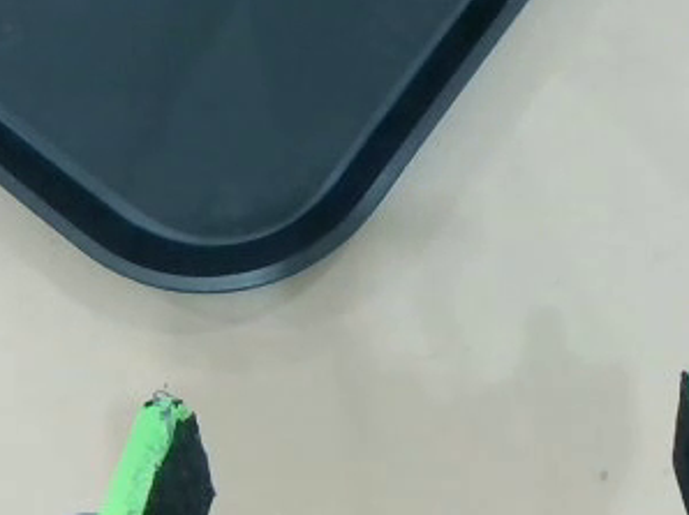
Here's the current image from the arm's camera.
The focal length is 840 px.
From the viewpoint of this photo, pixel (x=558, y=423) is 24.5 centimeters away.
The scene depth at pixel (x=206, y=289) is 23.1 centimeters.
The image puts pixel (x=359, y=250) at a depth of 24.8 centimeters.
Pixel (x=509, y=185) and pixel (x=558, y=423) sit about 7.4 centimeters from each other.
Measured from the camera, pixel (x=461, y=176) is 25.1 centimeters away.
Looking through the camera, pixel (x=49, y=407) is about 24.1 centimeters away.
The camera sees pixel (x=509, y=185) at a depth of 25.1 centimeters.
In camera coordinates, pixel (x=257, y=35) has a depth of 24.5 centimeters.
